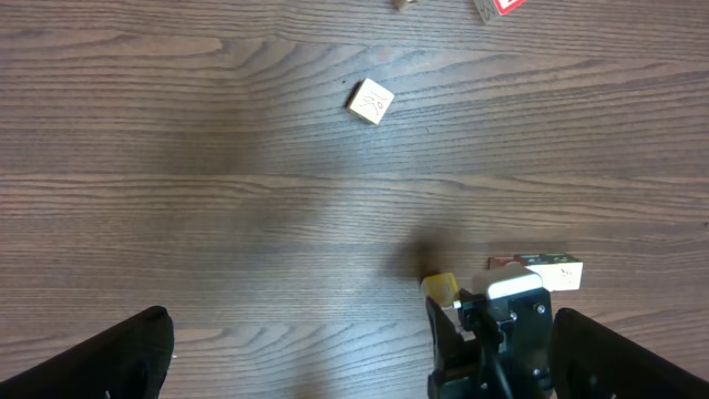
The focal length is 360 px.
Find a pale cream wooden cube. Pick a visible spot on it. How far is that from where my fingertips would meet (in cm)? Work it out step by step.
Where the fingertips would meet: at (352, 327), depth ≈ 9.5 cm
Pale cream wooden cube: at (372, 98), depth ≈ 31.5 cm
Ahead = object depth - fingertip depth = 31.5 - 9.5 = 22.0 cm
Right of the fingertips ≈ 1.6 cm
Down from the fingertips ≈ -12.3 cm
Distance = sqrt(ahead^2 + right^2 + down^2) = sqrt(22.0^2 + 1.6^2 + (-12.3)^2) = 25.3 cm
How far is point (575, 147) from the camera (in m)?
0.379
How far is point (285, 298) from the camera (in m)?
0.375
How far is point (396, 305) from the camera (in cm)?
39.2
